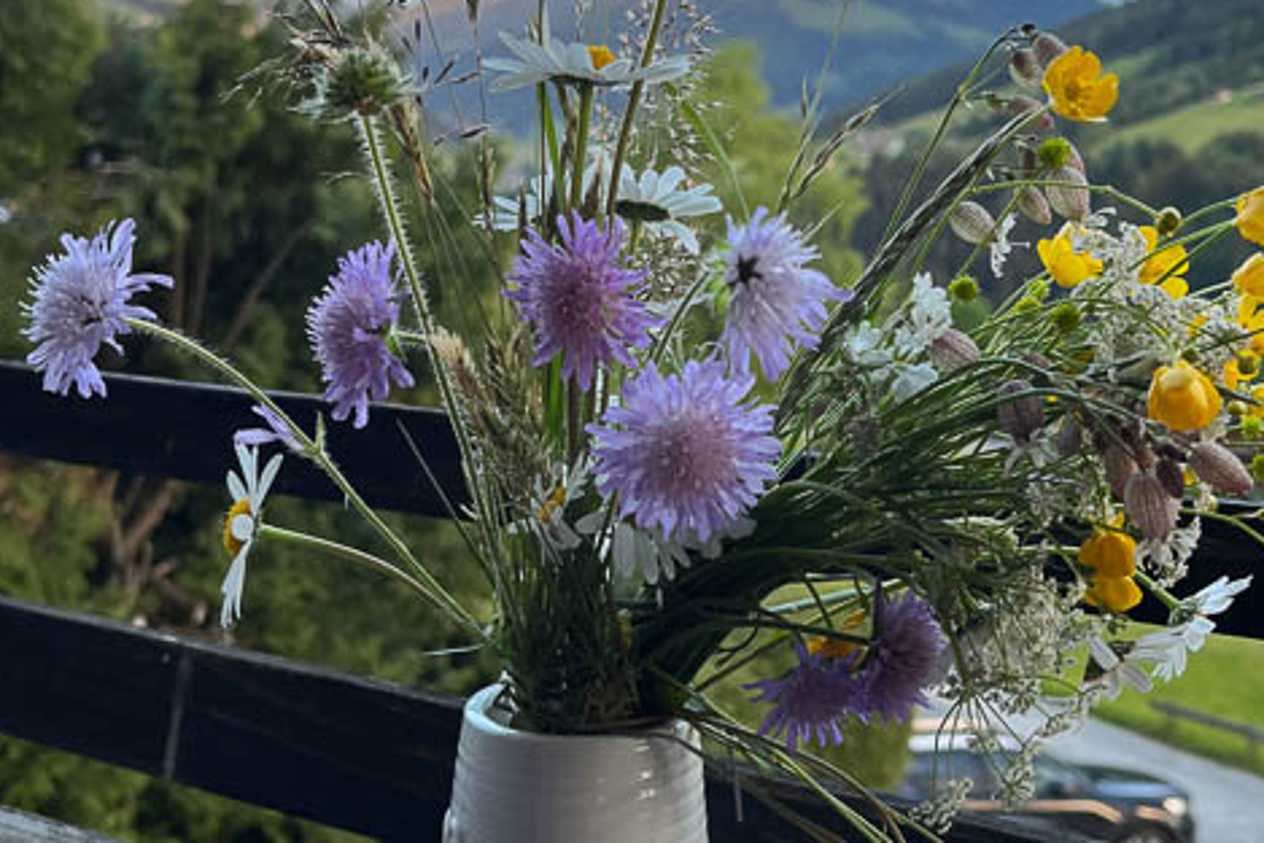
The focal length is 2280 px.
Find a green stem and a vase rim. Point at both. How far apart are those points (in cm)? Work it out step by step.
Green stem: pixel (322, 464), depth ≈ 76.8 cm
Vase rim: pixel (499, 728), depth ≈ 73.5 cm
Difference across the image ≈ 10.4 cm
Depth difference = 76.8 - 73.5 = 3.3 cm
Total distance = √(difference across the image² + depth difference²) = √(10.4² + 3.3²) = 10.9 cm
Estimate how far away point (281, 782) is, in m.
1.091
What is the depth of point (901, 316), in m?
0.717
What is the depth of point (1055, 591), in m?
0.682
